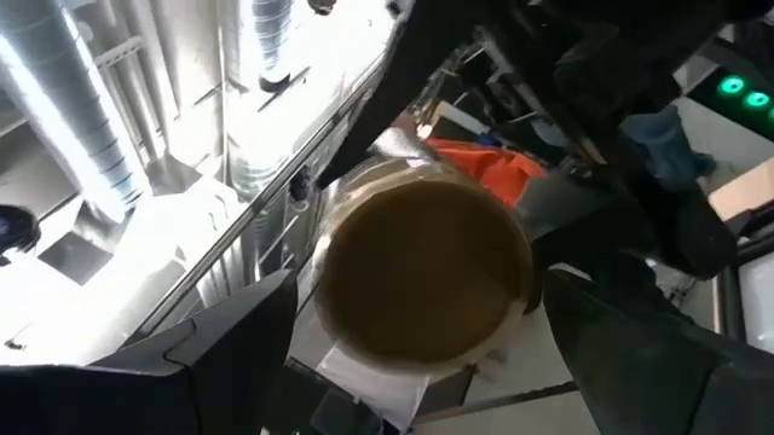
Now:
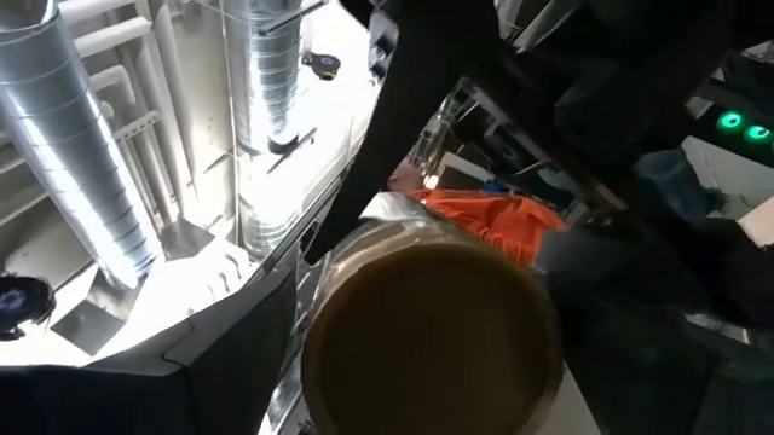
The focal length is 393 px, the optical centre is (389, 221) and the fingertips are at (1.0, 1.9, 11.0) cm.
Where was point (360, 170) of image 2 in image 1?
[375, 104]
